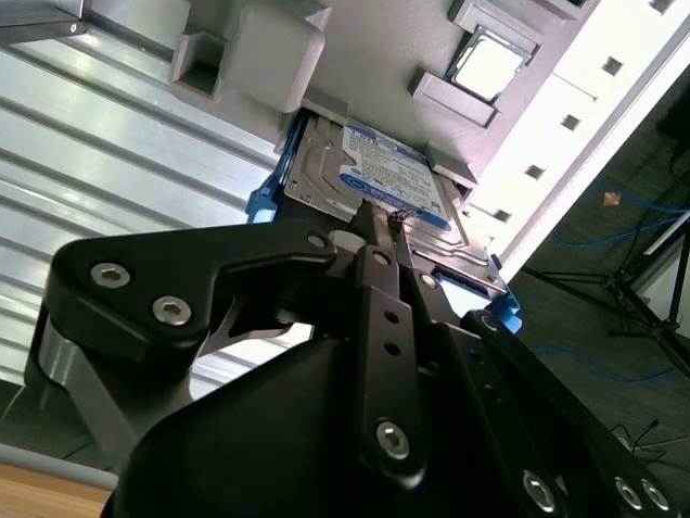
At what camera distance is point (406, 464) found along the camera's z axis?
6.2cm

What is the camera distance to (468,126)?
287 millimetres

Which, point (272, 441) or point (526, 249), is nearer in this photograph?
point (272, 441)

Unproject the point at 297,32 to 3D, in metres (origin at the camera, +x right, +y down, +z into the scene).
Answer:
(-0.015, -0.074, 0.138)

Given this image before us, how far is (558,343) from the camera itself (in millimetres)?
1431

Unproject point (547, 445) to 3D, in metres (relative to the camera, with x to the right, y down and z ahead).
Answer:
(0.045, 0.041, 0.095)

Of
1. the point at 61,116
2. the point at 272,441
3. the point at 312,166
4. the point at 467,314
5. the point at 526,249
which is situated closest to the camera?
the point at 272,441

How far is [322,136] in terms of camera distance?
22.5cm

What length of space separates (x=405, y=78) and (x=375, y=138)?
0.04m

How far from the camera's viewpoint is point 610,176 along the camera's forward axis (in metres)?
1.15

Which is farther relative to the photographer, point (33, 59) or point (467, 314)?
point (33, 59)

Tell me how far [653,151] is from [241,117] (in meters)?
1.22

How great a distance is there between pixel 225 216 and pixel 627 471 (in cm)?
30.1

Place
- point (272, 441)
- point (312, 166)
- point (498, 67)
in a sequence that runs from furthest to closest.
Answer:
point (498, 67) → point (312, 166) → point (272, 441)

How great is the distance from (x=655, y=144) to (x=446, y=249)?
4.032ft

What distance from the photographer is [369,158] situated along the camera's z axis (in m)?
0.23

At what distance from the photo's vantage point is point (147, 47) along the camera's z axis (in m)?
0.27

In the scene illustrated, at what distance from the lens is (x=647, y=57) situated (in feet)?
0.89

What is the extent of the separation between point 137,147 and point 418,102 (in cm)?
20.0

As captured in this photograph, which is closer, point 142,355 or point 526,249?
point 142,355

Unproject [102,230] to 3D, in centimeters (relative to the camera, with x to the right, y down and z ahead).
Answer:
(-19.5, -2.3, 34.2)

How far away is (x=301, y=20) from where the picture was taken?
14.0 cm

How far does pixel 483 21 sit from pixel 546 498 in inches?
10.10
